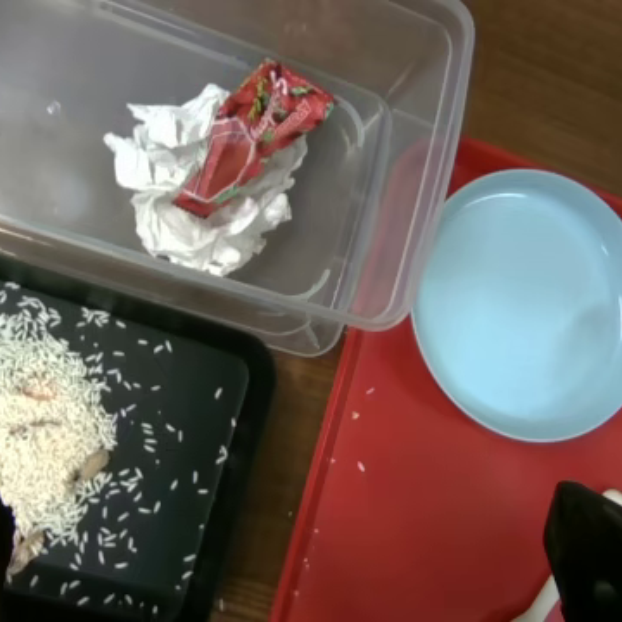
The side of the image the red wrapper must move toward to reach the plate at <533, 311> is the right.
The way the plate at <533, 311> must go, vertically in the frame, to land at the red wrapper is up.
